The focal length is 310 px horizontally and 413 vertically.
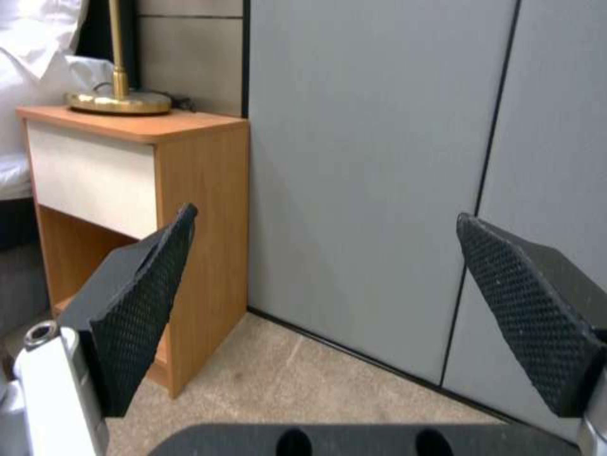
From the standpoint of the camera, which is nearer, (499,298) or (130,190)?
(499,298)

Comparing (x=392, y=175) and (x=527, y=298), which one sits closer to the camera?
(x=527, y=298)

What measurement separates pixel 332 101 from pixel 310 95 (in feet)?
0.180

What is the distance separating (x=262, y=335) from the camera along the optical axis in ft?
2.752

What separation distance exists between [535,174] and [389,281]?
31.8 centimetres

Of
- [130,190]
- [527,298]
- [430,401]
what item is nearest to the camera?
[527,298]

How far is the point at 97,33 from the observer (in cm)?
83.8

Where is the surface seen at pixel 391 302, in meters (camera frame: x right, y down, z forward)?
(0.201, 0.131, 0.718)

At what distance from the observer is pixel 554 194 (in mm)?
549

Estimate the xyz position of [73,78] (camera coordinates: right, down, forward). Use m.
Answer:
(-0.555, -0.268, 0.730)

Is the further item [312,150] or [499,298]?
[312,150]

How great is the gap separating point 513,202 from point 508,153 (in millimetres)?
70

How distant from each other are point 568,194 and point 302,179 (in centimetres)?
51.7

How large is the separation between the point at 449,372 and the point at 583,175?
38.6 centimetres

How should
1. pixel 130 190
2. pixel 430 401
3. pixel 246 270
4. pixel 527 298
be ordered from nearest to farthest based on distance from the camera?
pixel 527 298 < pixel 130 190 < pixel 430 401 < pixel 246 270

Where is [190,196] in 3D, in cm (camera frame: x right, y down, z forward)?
(-22.8, -4.6, 60.8)

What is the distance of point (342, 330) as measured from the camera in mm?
793

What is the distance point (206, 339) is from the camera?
731 millimetres

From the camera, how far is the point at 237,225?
31.06 inches

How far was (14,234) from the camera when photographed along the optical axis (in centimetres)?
71.0

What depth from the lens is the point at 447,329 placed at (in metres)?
0.678

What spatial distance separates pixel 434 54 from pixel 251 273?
60.4 cm

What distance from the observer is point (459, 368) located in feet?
2.246
